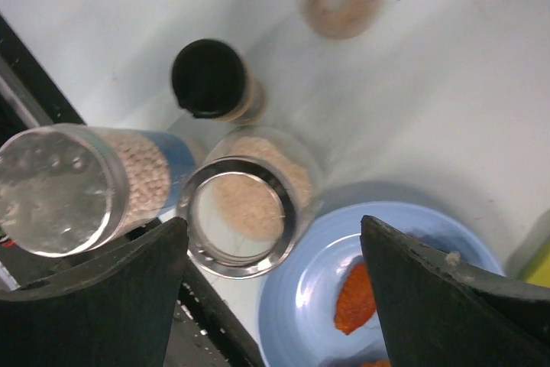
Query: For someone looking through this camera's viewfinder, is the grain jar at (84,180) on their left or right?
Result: left
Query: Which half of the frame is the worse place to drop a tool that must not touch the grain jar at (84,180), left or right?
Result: left
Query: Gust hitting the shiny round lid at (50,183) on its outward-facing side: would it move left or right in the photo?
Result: right
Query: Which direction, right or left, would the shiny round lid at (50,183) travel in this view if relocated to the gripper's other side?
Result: right
